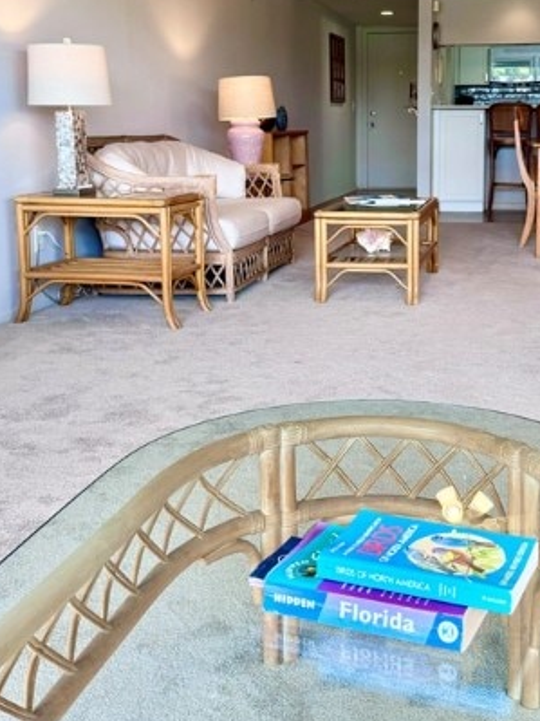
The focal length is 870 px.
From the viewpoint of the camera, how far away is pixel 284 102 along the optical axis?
26.7 feet

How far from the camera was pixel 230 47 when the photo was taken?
6.66 metres

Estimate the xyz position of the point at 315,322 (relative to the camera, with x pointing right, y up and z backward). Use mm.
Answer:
(204, 173, -3853)

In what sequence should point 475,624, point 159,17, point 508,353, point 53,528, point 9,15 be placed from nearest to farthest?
point 475,624 < point 53,528 < point 508,353 < point 9,15 < point 159,17

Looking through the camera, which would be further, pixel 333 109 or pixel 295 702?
pixel 333 109

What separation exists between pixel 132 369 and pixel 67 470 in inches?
37.1

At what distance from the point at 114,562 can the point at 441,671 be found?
17.4 inches

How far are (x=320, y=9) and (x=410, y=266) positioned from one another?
250 inches

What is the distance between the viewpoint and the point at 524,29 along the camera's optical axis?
333 inches

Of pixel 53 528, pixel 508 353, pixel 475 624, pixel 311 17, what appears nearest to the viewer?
pixel 475 624

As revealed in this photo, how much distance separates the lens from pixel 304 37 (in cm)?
881

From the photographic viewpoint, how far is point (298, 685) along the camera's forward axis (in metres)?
1.17

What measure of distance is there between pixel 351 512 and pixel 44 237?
130 inches

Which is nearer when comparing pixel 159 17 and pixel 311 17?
pixel 159 17

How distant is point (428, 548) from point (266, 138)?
567 cm

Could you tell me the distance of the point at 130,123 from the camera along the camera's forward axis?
517 centimetres

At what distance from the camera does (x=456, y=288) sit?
4520 millimetres

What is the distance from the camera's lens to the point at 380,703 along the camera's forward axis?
109 centimetres

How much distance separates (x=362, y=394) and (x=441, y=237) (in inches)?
158

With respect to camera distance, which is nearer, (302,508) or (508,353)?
(302,508)

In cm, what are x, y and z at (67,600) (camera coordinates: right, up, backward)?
(-23, -27, -107)

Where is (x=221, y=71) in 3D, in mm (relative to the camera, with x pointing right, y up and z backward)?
(-374, 2214, -6520)

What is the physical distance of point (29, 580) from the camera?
1.25 meters
